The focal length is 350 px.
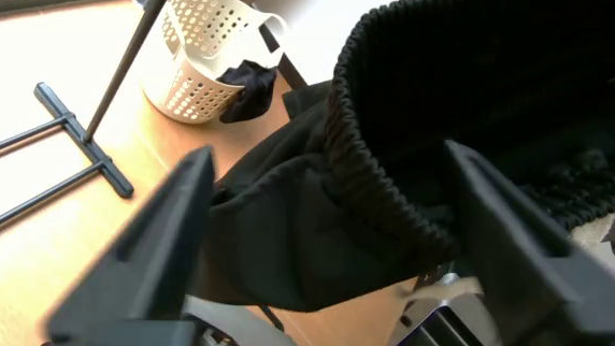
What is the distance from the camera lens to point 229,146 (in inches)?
56.81

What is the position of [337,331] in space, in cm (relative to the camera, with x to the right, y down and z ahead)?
(10.5, 57.8, 128.2)

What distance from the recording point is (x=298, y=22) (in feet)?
5.25

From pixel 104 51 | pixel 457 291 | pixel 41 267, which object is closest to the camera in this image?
pixel 457 291

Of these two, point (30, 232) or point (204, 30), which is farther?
point (204, 30)

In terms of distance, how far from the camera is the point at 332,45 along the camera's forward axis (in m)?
1.60

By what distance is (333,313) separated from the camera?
1307mm

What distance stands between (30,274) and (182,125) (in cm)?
68.1

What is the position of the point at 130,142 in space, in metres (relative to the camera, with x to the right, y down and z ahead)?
(-0.606, -0.107, 1.175)

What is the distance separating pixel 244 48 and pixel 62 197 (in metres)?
0.82

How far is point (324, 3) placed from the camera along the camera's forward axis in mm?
1509

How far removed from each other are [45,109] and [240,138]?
0.69 m

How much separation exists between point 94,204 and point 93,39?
64.0 centimetres

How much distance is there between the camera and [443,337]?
40.6 centimetres

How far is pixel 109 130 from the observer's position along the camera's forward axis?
1143 mm

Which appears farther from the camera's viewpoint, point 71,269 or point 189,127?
point 189,127

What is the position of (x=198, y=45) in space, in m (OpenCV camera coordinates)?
(-0.436, -0.508, 1.367)

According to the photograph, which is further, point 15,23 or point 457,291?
point 15,23

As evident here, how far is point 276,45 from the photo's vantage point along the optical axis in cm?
149.4

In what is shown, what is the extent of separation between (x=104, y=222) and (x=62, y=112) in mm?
368

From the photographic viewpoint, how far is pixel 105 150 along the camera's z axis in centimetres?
111.1

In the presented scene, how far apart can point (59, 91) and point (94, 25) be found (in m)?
0.34

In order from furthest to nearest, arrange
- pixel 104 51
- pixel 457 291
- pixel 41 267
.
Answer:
pixel 104 51, pixel 41 267, pixel 457 291
